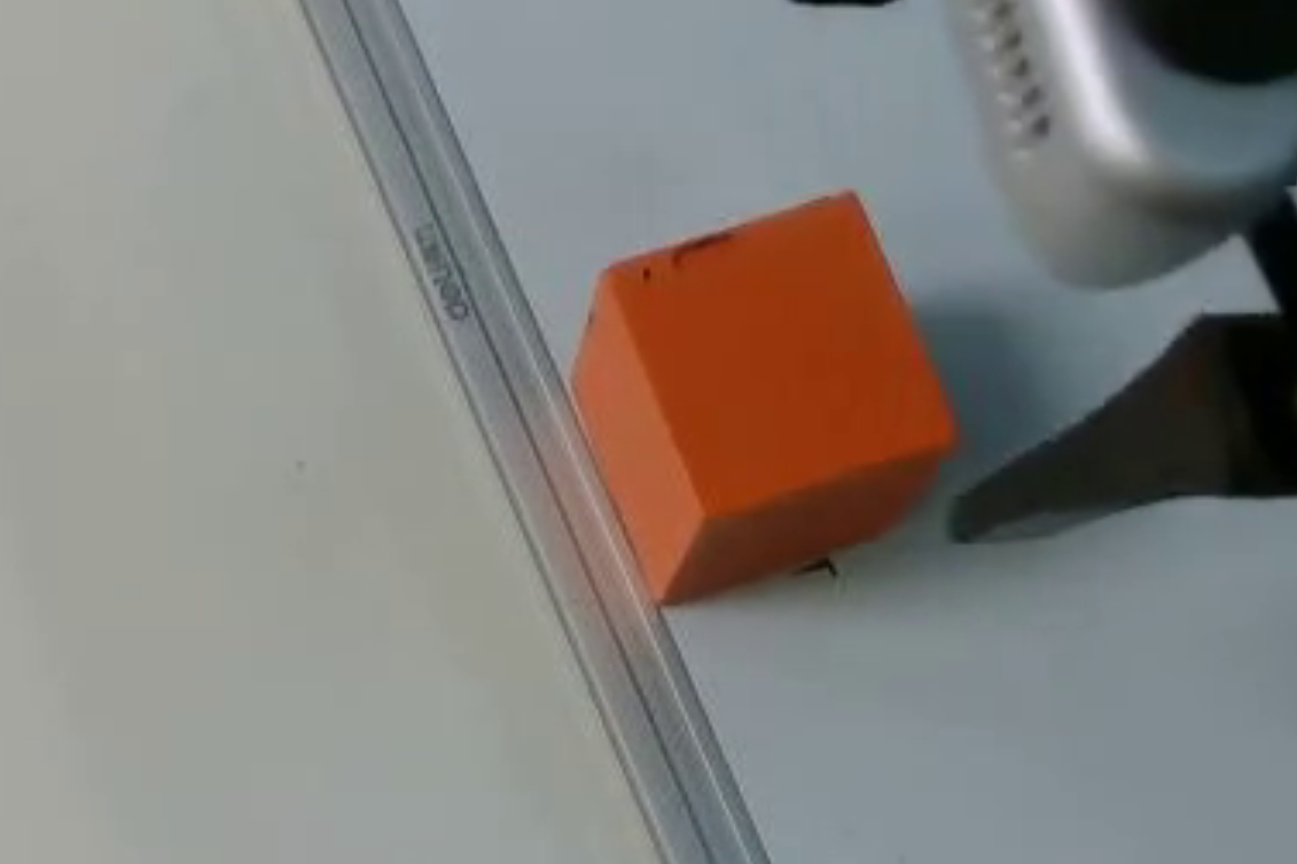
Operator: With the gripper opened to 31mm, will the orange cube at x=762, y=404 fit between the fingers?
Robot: No
